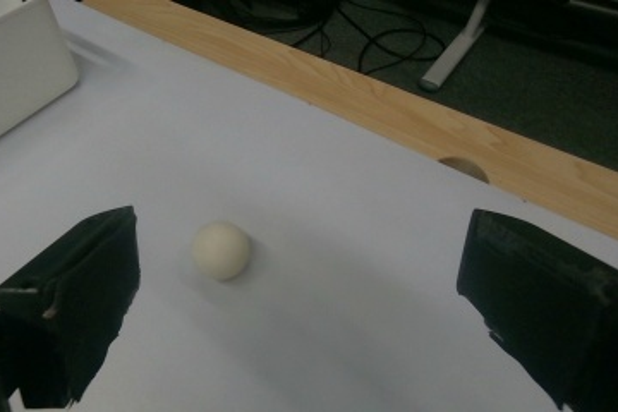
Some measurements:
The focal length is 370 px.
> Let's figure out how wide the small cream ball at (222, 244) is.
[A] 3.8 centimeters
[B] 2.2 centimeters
[A] 3.8 centimeters
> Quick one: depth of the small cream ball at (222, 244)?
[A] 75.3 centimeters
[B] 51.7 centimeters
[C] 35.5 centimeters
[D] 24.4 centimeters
[D] 24.4 centimeters
